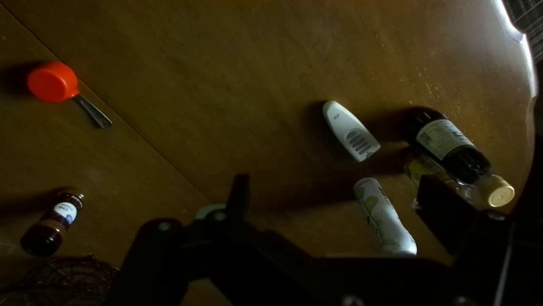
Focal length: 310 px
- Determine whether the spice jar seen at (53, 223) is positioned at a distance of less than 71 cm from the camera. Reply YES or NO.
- YES
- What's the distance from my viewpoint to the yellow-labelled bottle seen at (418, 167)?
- 53.9 cm
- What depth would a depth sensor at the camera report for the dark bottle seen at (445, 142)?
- 45.3 cm
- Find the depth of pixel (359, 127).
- 53.6 cm
